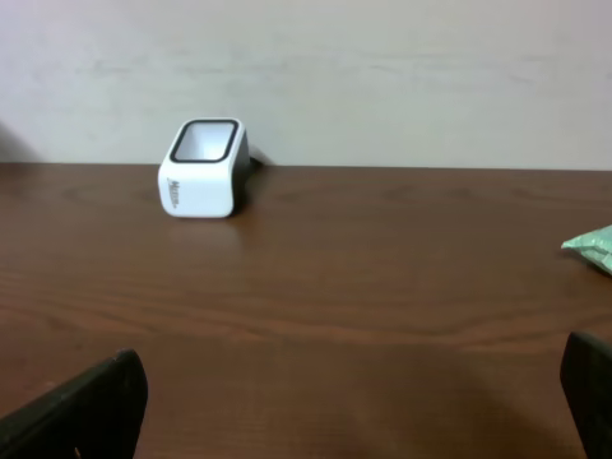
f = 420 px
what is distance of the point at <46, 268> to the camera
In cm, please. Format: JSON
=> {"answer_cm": 44.4}
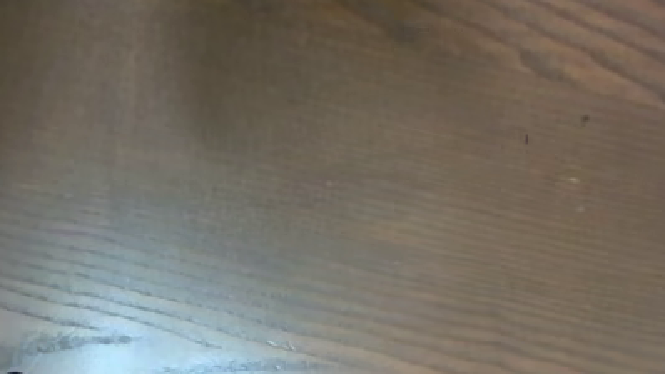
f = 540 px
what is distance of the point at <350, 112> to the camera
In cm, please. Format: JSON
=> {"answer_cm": 29.6}
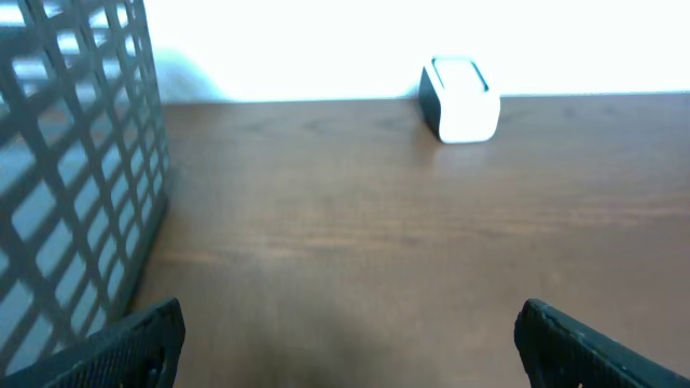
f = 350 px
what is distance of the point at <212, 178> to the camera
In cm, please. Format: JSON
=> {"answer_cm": 40.5}
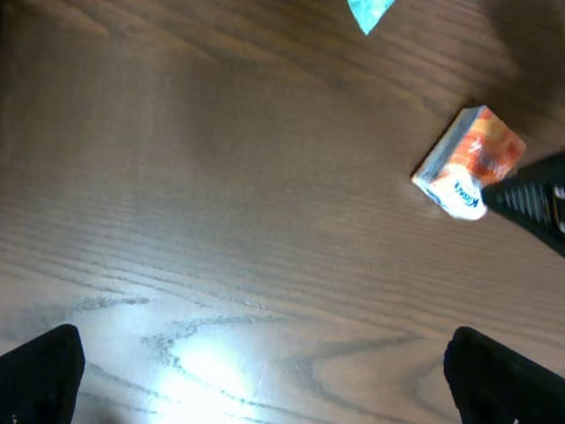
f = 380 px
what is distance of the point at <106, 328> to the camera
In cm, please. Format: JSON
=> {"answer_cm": 27.2}
